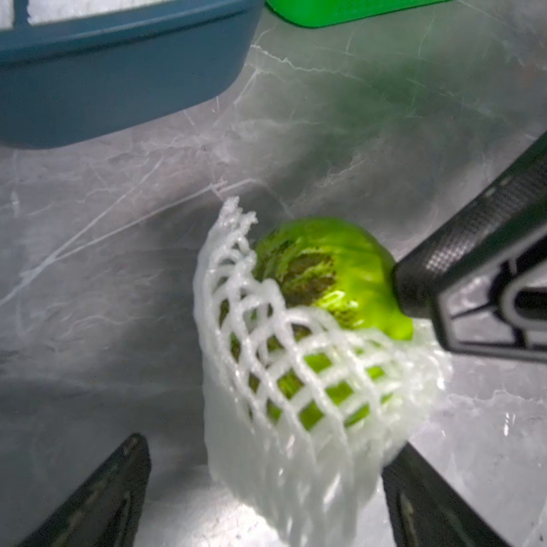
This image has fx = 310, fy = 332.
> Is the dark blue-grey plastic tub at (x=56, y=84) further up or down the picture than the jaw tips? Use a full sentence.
The dark blue-grey plastic tub at (x=56, y=84) is further up in the picture.
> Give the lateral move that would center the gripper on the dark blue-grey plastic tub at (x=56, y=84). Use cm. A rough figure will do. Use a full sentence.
With respect to the gripper tips, the lateral displacement of the dark blue-grey plastic tub at (x=56, y=84) is 7 centimeters to the left.
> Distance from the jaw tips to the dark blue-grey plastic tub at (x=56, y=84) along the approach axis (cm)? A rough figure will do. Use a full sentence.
Looking down the gripper's axis, the fingertips are behind the dark blue-grey plastic tub at (x=56, y=84) by 6 centimeters.
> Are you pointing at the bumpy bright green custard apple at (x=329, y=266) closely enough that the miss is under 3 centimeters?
nope
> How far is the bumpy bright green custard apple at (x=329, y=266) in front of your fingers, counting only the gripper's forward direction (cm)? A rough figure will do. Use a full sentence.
The along-axis distance from the fingertips to the bumpy bright green custard apple at (x=329, y=266) works out to 2 centimeters.
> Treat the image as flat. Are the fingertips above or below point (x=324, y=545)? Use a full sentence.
In the image, the fingertips are above point (x=324, y=545).
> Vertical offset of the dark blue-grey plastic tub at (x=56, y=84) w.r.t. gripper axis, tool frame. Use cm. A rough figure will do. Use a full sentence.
Seen from the wrist camera, the dark blue-grey plastic tub at (x=56, y=84) sits off the gripper axis vertically, at 10 centimeters up.
